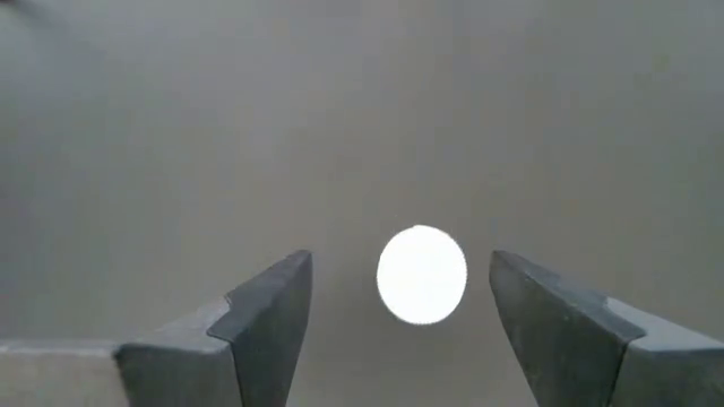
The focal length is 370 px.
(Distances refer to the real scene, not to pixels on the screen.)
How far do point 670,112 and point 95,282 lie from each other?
0.997 ft

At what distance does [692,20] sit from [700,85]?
41 millimetres

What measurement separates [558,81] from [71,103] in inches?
10.25

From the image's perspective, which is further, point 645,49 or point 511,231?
point 645,49

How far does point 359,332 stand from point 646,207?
0.16m

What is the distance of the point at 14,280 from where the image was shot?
17.0 centimetres

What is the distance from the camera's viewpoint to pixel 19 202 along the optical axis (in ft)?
0.59

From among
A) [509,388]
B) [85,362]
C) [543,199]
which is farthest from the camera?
[543,199]

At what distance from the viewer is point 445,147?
0.19 meters

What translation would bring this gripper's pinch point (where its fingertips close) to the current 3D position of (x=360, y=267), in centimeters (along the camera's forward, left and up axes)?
(6.4, 1.2, -0.9)

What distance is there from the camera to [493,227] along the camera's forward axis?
0.586 feet

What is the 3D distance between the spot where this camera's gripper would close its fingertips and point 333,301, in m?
0.07

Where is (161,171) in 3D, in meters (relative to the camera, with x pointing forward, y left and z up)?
(0.183, 0.103, 0.018)

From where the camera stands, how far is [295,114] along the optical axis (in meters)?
0.19

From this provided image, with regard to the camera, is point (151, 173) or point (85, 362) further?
point (151, 173)

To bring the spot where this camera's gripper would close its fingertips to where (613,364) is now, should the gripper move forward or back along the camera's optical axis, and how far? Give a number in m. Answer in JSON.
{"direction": "back", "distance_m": 0.050}

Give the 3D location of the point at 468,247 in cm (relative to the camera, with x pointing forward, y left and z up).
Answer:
(17.6, -5.0, -1.9)

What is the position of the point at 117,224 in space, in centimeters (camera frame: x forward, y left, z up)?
(17.7, 12.1, -0.8)

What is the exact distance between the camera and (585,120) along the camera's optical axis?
192mm

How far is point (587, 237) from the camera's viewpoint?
17.8 cm

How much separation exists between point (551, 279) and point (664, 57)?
7.86 inches

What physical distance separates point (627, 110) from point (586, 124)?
0.03 meters

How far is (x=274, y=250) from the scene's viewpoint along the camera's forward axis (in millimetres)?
175

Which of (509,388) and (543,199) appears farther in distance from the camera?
(543,199)

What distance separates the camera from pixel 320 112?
192 millimetres

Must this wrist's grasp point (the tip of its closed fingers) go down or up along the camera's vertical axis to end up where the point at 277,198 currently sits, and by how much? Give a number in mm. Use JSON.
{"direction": "up", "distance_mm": 24}

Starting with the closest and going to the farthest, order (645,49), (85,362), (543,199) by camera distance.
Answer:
(85,362), (543,199), (645,49)
